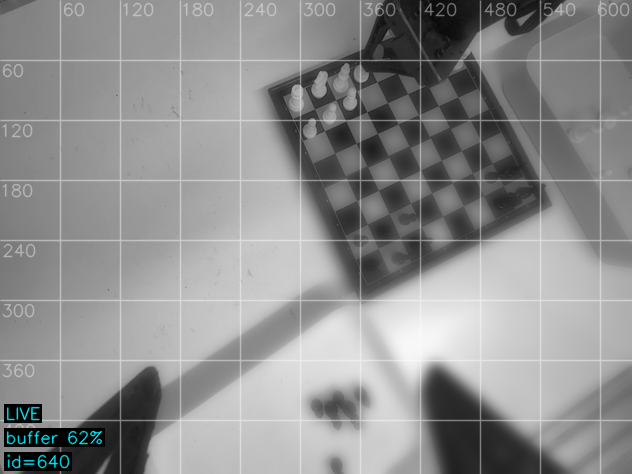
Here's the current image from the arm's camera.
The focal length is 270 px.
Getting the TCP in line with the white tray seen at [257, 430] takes 32 millimeters to the left and 212 millimeters down.
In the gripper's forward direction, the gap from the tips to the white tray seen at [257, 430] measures 101 millimeters.
